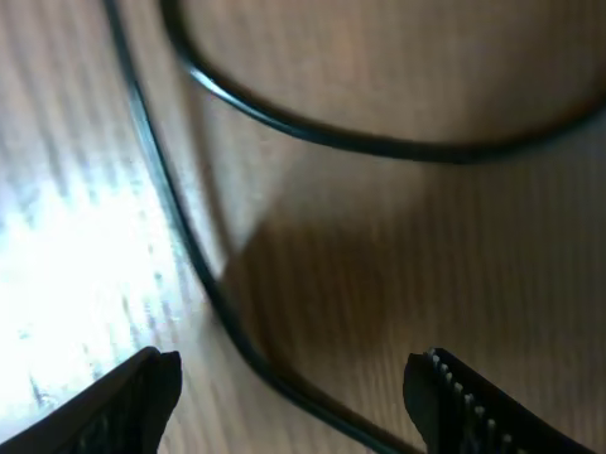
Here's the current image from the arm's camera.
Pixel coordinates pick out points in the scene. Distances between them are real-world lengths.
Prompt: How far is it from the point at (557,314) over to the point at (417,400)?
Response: It's about 49 mm.

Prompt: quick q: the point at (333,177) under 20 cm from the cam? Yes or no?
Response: Yes.

